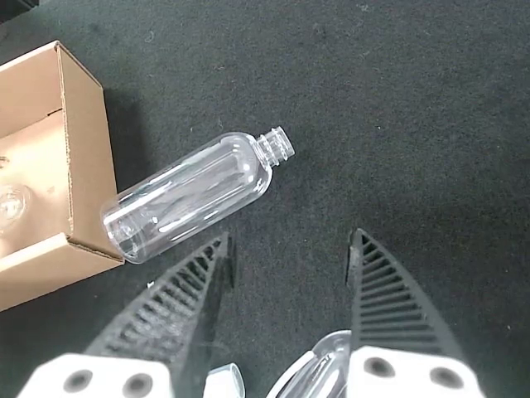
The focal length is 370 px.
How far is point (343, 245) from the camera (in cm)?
20.7
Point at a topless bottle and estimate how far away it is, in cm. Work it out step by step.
Pixel: (195, 195)
Edge pixels: (111, 241), (287, 138)
Size in the image = √((287 - 111)² + (241 - 138)²) = 204 px
True size ≈ 11.0 cm
Distance = focal length × true size / size in the image = 370 × 11.0 / 204 = 20.0 cm
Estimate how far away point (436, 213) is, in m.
0.202
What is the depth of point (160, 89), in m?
0.287
